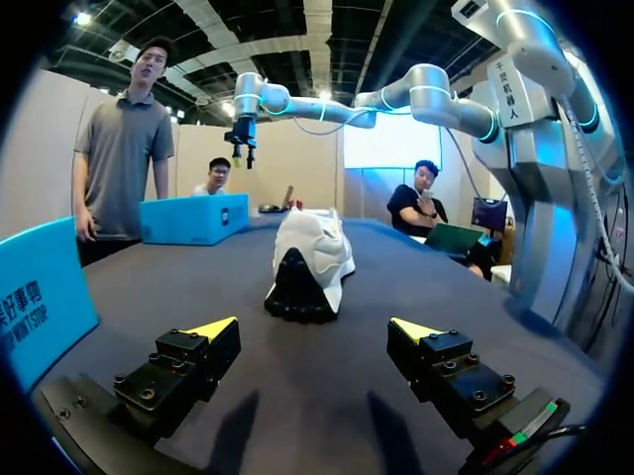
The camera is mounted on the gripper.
the point at (412,342) depth estimate: 8.0 centimeters
camera range to the point at (158,304): 22.7 centimeters
the point at (375,293) camera distance: 30.5 centimeters
the point at (464,91) distance to camera: 311.8 centimeters
the point at (172,168) depth: 202.9 centimeters
the point at (282,353) depth estimate: 17.7 centimeters
the point at (333,413) depth (from camera): 11.3 centimeters
